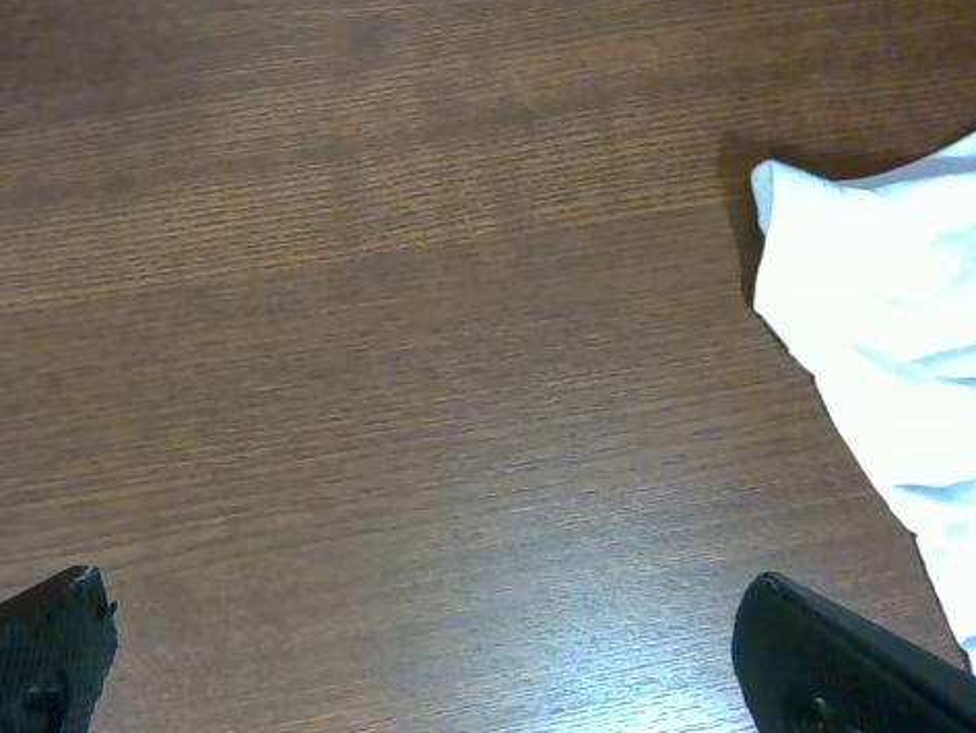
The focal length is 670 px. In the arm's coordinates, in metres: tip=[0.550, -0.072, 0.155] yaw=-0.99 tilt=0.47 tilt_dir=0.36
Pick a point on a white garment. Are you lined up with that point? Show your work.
White garment: at (946, 300)
Spot straight below the gripper: (378, 460)
Offset right in the image ≈ 0.234 m
Offset up in the image ≈ 0.065 m
Image right, in the arm's axes = (cos(yaw), sin(yaw)) = (cos(-0.99), sin(-0.99)) = (0.549, -0.836)
Image up, in the arm's axes = (-sin(yaw), cos(yaw)) = (0.836, 0.549)
Move = offset right × image right + offset up × image up = 0.234 × (0.549, -0.836) + 0.065 × (0.836, 0.549) = (0.183, -0.160) m
Target = tip + move = (0.550, -0.072) + (0.183, -0.160) = (0.733, -0.232) m
Length of the move = √(0.183² + (-0.160)²) = 0.243 m
Lined up (within 0.02 m)? 0.243 ≥ 0.02, so no
